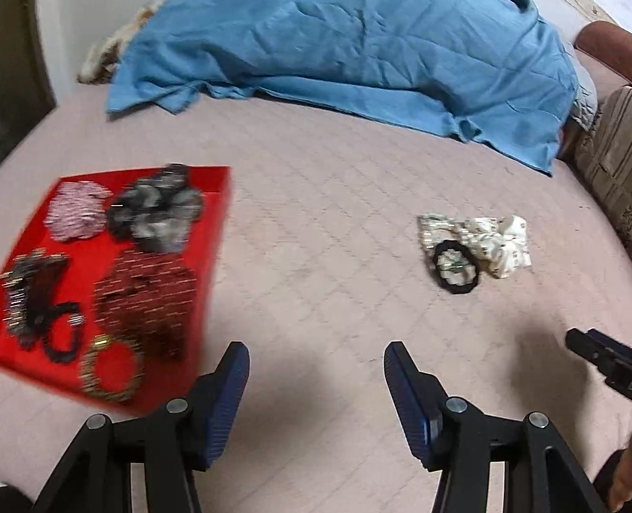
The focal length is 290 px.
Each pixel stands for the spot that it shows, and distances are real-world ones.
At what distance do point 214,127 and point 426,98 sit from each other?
39.3cm

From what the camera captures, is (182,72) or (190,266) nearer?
(190,266)

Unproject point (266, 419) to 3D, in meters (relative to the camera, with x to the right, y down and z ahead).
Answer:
(-0.033, 0.107, 0.170)

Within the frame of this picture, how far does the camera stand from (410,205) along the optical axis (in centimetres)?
32.8

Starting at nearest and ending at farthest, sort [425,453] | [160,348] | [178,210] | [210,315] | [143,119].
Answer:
[425,453] < [160,348] < [210,315] < [178,210] < [143,119]

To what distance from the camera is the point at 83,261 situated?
0.716 feet

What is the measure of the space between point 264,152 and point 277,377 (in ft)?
0.916

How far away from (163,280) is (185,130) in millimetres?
297

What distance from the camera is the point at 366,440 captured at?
6.54 inches

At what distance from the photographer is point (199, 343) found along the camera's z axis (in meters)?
0.188

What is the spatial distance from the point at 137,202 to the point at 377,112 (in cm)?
42.2

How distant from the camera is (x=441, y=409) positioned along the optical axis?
0.068 m

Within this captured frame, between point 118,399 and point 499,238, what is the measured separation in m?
0.369

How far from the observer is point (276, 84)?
0.474 metres

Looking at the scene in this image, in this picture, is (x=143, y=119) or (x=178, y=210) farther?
(x=143, y=119)

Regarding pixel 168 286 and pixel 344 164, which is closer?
pixel 168 286

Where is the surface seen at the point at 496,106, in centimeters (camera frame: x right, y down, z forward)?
(39.1, -33.2, 48.6)

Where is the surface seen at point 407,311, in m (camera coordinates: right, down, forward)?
(0.078, 0.047, 0.238)

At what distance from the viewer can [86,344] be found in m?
0.172

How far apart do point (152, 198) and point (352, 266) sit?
7.50 inches

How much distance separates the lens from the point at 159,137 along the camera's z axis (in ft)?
1.210

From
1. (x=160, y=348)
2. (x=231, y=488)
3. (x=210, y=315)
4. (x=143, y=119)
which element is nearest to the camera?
(x=231, y=488)

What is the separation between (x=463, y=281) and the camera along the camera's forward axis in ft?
0.873
